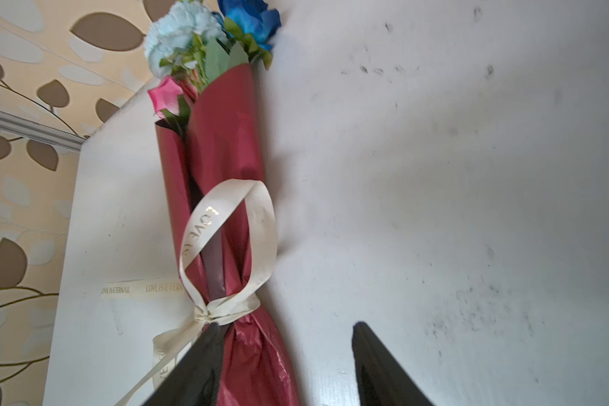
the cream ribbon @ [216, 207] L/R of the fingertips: left
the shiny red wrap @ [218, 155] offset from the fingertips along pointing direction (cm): 17
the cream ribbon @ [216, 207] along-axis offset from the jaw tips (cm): 10
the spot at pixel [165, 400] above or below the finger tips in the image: below
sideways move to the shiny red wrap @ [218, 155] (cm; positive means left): 7
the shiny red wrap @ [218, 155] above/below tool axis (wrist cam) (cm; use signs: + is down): -2
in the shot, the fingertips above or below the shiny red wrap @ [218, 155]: below
